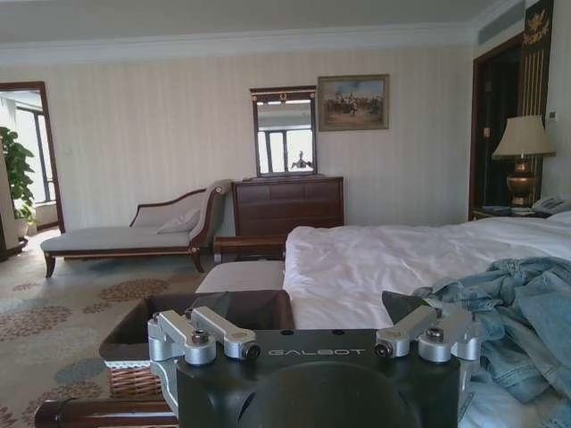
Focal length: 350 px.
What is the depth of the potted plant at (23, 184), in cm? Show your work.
Actual size ≈ 131.4 cm
Edges: (14, 132), (30, 223)
Apparent size = √((30 - 14)² + (223 - 132)²) = 92 px
Distance from the camera = focal length · actual size / apparent size = 350 · 131.4 / 92 = 499.9 cm
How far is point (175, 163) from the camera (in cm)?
412.9
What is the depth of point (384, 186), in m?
4.206
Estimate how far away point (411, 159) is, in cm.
416.1
